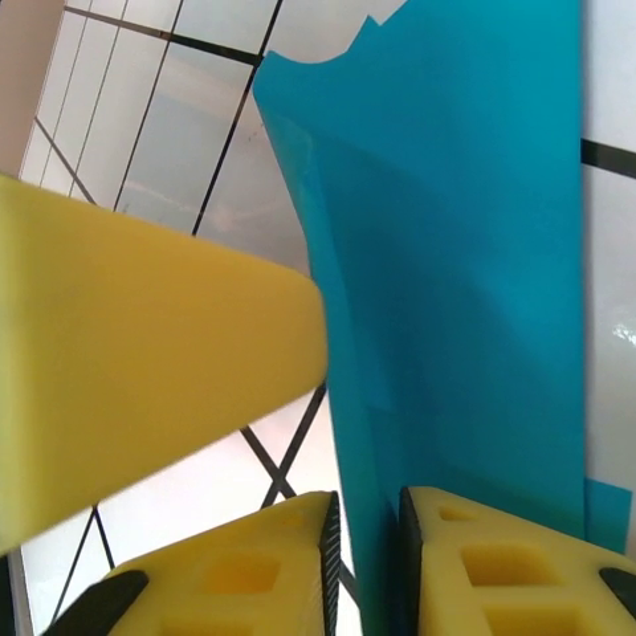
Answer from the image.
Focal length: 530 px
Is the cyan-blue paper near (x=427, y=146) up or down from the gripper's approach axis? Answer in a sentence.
In the end effector's frame, pointing straight at the cyan-blue paper near (x=427, y=146) requires the gripper to move up.

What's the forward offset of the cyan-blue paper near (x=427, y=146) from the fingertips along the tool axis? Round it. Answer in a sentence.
The cyan-blue paper near (x=427, y=146) lies ahead of the gripper tips, along the gripper axis, by 5cm.

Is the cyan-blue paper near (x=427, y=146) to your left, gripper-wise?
No

